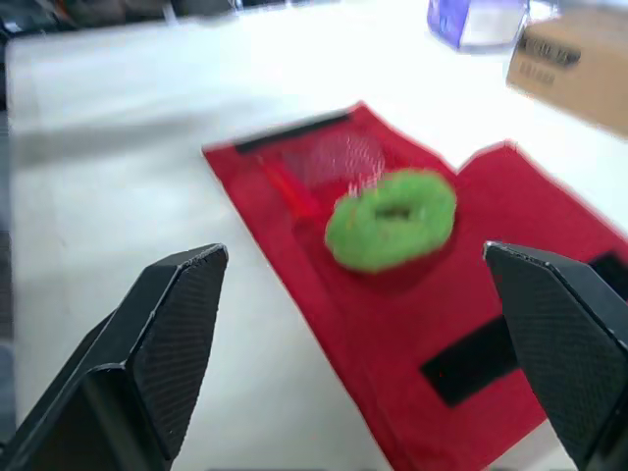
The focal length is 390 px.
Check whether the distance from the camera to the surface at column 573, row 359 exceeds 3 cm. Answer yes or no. Yes
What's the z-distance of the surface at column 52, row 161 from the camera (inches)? 14
